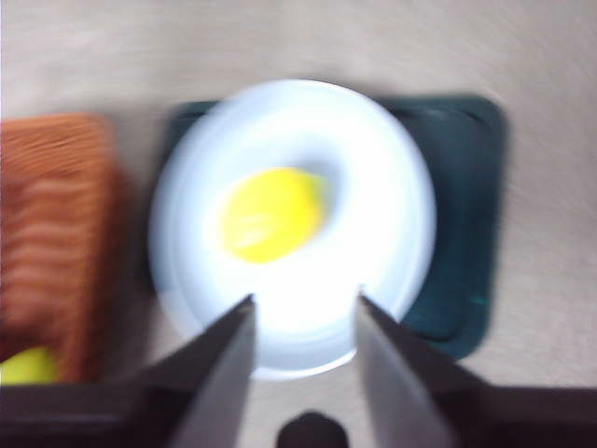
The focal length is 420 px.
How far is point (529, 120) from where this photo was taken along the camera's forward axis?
9.88 inches

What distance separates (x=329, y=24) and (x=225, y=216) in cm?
16.8

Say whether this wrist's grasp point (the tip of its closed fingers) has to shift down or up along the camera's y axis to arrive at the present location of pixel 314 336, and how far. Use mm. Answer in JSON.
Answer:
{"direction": "down", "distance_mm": 44}

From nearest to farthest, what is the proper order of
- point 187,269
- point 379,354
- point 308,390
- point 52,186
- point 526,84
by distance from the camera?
1. point 379,354
2. point 526,84
3. point 308,390
4. point 187,269
5. point 52,186

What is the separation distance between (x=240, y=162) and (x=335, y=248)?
106 millimetres

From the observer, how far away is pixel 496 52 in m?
0.264

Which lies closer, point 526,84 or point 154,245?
point 526,84

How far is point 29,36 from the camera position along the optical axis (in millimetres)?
467

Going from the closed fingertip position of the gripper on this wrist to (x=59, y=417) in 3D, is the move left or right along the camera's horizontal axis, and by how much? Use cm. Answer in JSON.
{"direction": "left", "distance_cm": 3.2}

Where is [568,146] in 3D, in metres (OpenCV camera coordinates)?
(0.150, -0.044, 0.241)

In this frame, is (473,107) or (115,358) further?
(115,358)

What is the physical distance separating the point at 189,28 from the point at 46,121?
14.3 cm

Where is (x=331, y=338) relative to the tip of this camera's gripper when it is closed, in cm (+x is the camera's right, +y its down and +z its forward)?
(1.5, 4.4, 14.3)

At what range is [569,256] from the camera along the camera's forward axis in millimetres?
234

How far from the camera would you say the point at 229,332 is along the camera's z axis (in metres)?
0.101

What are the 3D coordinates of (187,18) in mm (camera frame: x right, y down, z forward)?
(-104, -181, 374)

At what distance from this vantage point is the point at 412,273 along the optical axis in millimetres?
242

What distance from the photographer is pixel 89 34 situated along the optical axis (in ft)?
1.394

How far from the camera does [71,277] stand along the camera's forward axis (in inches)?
14.69

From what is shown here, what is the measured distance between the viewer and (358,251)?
0.896ft

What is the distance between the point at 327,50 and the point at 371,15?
0.038 metres

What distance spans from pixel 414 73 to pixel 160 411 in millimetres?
272

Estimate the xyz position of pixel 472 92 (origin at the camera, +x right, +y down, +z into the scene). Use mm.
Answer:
(105, -82, 265)

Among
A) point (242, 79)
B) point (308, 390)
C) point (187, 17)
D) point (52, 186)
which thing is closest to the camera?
point (308, 390)

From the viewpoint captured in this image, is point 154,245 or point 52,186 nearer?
point 154,245

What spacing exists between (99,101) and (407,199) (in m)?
0.316

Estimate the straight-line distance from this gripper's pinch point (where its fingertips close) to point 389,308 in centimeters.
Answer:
13.4
